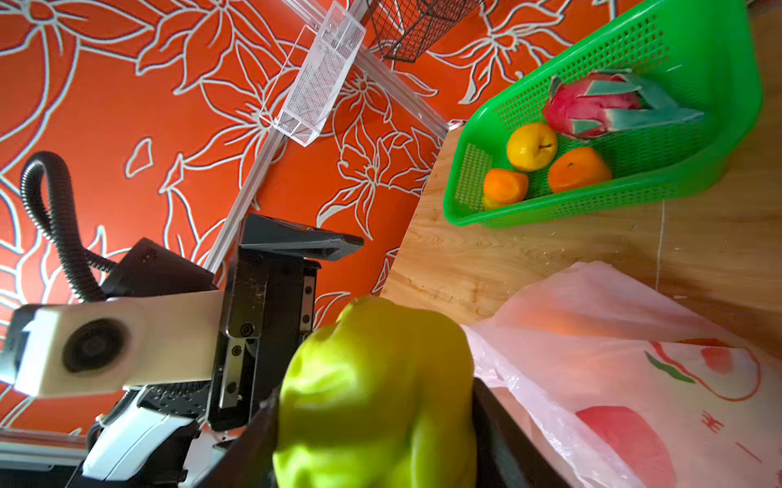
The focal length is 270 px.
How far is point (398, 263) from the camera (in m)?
0.77
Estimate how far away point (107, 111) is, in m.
0.54
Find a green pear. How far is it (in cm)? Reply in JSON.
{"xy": [377, 381], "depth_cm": 7.1}
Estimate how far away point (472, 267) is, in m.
0.55
